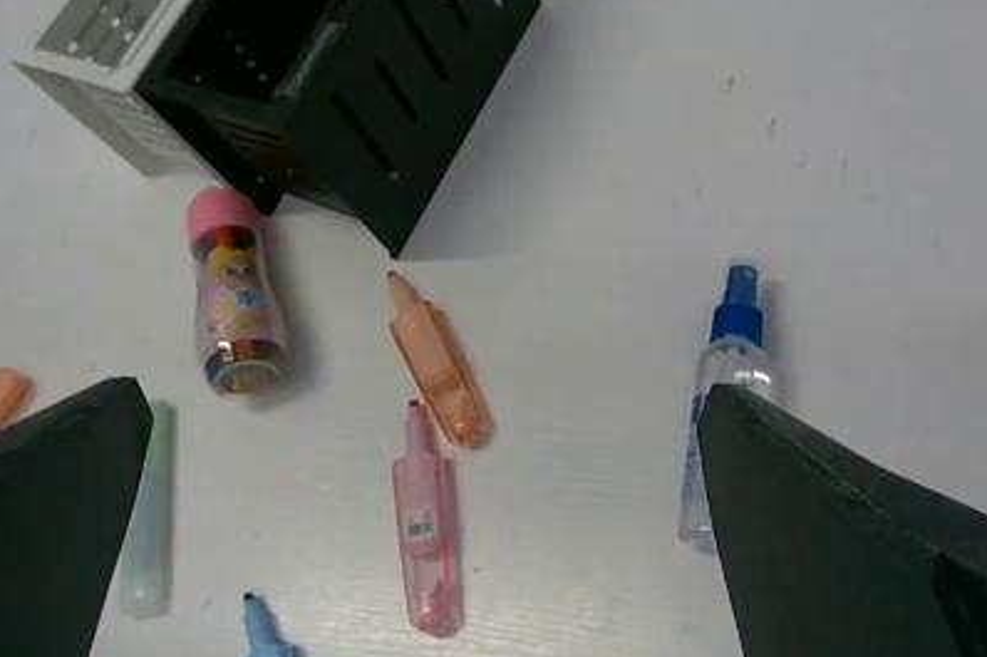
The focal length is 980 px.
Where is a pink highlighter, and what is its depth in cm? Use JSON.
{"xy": [425, 497], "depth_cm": 46.1}
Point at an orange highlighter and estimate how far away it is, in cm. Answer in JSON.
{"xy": [437, 363], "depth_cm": 49.1}
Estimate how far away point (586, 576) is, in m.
0.43
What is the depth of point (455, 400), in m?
0.48
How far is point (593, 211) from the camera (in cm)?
51.3
